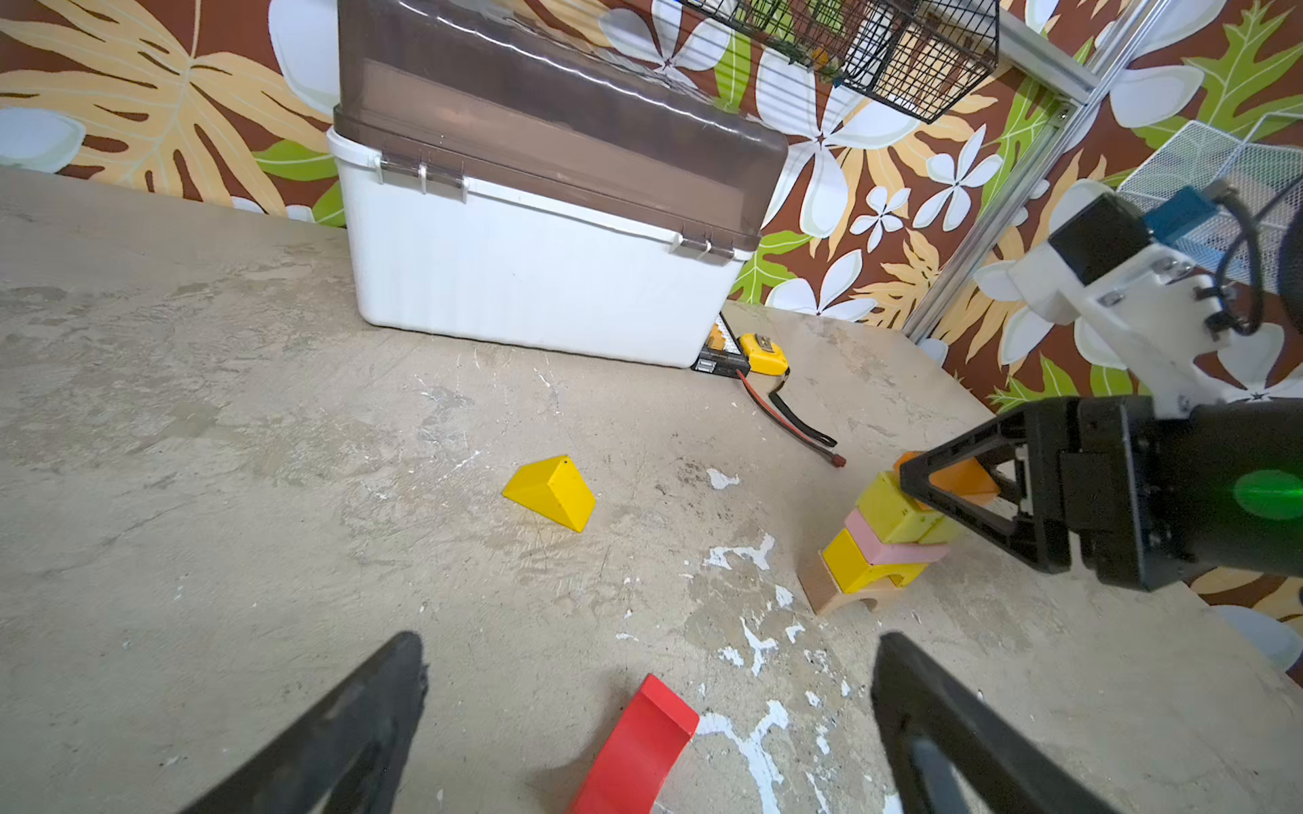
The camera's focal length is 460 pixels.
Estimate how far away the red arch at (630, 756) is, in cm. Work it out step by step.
Actual size ≈ 3.1 cm
Opposite edges: (606, 742), (667, 778)
Size in pixels = √((667 - 606)² + (778 - 742)²) = 71 px
Depth = focal length × actual size / size in pixels = 460 × 3.1 / 71 = 20.1 cm
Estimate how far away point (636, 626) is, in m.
0.264
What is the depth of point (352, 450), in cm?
28.8
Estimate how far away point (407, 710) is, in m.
0.088
